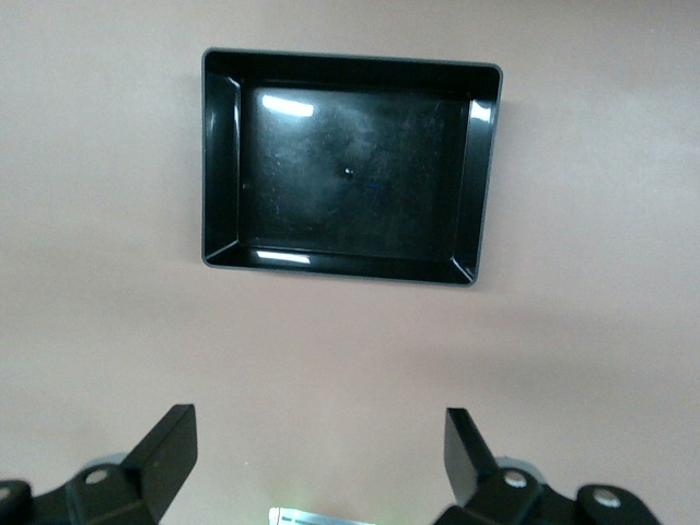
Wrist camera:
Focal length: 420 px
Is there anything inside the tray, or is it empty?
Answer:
The tray looks empty.
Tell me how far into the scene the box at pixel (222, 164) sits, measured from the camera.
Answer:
The camera is 53.7 cm from the box at pixel (222, 164).
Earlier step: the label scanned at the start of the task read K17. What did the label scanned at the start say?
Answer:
The label scanned at the start read K17.
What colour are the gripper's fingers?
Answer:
The gripper's fingers are black.
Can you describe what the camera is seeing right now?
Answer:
A shiny black rectangular tray sits on a plain, pale surface, with light reflecting off it. Two dark gripper fingers reach in from the bottom corners, and a small part of a pale, bright object shows at the bottom edge between them.
